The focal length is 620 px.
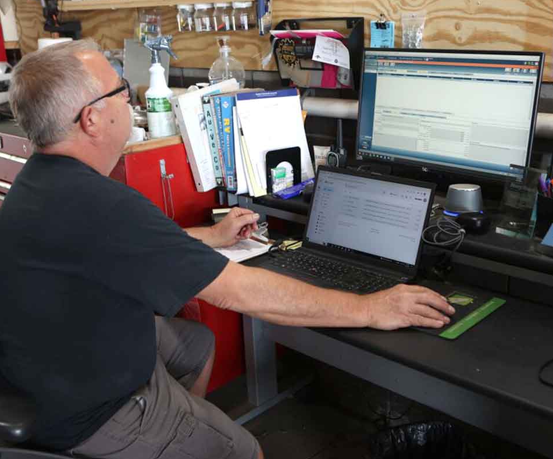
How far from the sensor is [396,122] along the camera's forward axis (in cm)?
187

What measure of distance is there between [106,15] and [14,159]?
0.94 metres

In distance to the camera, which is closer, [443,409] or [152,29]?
[443,409]

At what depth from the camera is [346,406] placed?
2.32m

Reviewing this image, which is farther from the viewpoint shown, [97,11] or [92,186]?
[97,11]

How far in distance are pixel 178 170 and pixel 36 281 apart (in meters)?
0.95

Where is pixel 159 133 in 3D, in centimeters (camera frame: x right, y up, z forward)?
(-39, 32, 210)

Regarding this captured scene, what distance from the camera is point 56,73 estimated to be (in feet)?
4.23

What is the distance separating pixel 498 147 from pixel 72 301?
114 cm

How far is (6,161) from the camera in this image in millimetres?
2572

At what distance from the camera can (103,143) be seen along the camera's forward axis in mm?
1369

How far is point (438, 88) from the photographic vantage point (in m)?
1.75

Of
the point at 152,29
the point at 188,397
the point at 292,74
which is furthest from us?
the point at 152,29

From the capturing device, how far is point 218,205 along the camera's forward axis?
2.24m

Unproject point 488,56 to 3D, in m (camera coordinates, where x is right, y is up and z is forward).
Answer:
(0.55, 0.45, 1.62)

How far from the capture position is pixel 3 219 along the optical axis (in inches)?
49.4

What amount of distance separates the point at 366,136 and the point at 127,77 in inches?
52.4

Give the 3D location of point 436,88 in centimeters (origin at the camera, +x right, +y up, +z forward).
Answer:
(45, 39, 175)

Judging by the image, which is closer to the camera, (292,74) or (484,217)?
(484,217)

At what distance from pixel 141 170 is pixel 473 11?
3.64 ft

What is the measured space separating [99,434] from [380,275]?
767 millimetres

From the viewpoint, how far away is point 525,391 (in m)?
1.13

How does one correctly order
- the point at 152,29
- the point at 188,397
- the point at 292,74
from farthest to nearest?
the point at 152,29 > the point at 292,74 > the point at 188,397
